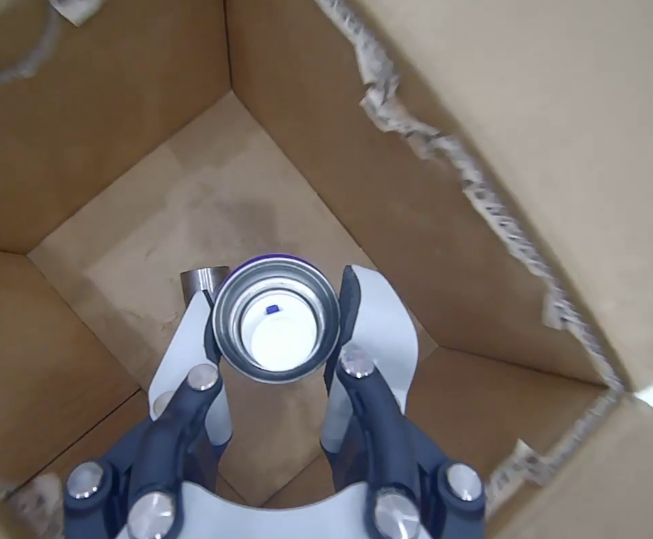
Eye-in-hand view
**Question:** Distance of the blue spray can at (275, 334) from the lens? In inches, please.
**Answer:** about 3.9 inches

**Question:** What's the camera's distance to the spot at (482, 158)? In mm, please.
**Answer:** about 147 millimeters

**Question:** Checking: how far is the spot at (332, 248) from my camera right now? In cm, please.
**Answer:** about 29.4 centimeters

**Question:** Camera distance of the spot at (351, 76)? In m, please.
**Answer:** about 0.156 meters

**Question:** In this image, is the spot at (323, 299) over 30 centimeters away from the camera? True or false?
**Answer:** false

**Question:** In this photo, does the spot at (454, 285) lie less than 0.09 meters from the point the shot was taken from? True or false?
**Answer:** false

